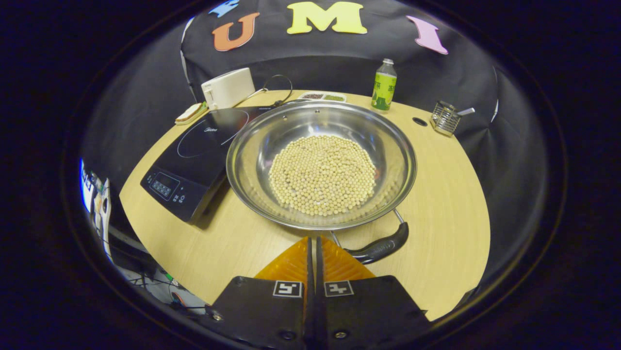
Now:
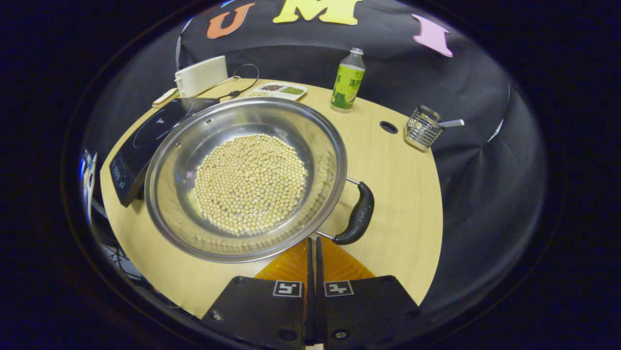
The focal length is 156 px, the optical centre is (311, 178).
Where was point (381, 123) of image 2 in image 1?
[413, 119]
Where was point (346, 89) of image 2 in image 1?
[386, 93]
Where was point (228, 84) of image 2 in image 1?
[260, 96]
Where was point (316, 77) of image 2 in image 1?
[341, 84]
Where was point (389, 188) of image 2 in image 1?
[442, 166]
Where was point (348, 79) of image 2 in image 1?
[387, 86]
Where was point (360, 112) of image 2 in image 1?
[395, 112]
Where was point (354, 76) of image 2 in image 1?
[391, 82]
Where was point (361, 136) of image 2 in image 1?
[407, 131]
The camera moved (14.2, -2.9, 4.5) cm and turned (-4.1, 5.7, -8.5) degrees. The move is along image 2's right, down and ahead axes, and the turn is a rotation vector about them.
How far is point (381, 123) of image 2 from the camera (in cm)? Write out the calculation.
In image 1: (413, 119)
Lens distortion: too large to triangulate
Estimated depth ~ 38.1 cm
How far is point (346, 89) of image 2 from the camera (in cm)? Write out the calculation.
In image 1: (386, 93)
Lens distortion: too large to triangulate
Estimated depth ~ 31.4 cm
